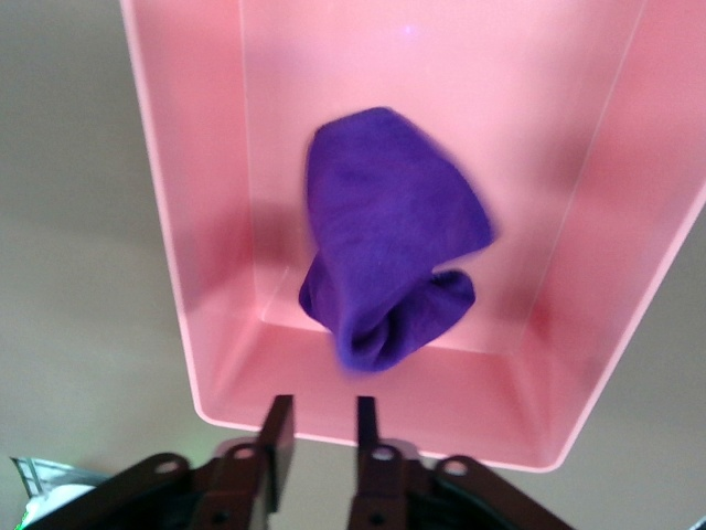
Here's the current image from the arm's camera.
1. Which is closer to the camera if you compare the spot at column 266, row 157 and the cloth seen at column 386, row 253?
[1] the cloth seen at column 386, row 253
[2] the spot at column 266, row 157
[1] the cloth seen at column 386, row 253
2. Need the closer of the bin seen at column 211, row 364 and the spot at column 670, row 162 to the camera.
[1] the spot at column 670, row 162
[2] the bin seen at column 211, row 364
[1] the spot at column 670, row 162
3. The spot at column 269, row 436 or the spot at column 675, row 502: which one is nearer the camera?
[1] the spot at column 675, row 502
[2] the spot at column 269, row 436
[2] the spot at column 269, row 436
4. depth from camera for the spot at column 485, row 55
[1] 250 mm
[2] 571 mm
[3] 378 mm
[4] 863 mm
[1] 250 mm
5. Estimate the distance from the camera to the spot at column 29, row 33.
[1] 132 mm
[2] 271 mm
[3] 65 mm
[2] 271 mm
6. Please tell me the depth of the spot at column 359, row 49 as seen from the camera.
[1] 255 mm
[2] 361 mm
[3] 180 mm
[1] 255 mm
